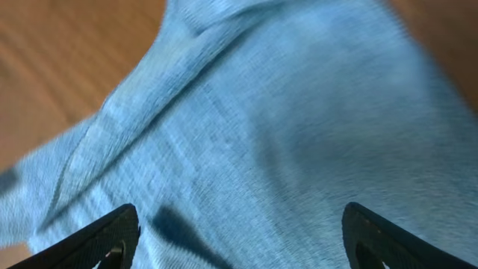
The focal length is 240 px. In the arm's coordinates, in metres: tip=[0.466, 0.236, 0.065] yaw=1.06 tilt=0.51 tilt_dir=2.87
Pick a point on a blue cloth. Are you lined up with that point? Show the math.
Blue cloth: pixel (286, 113)
Going straight down, the gripper lands at: (250, 192)
Error right in the image ≈ 0.024 m
Error up in the image ≈ 0.054 m
Image right, in the arm's axes = (cos(yaw), sin(yaw)) = (cos(1.06), sin(1.06)) = (0.489, 0.872)
Image up, in the arm's axes = (-sin(yaw), cos(yaw)) = (-0.872, 0.489)
Move = error right × image right + error up × image up = 0.024 × (0.489, 0.872) + 0.054 × (-0.872, 0.489) = (-0.035, 0.047) m
New position = tip + move = (0.466, 0.236) + (-0.035, 0.047) = (0.431, 0.283) m
Length of the move = √((-0.035)² + 0.047²) = 0.059 m
Lined up (within 0.02 m)? 0.059 ≥ 0.02, so no
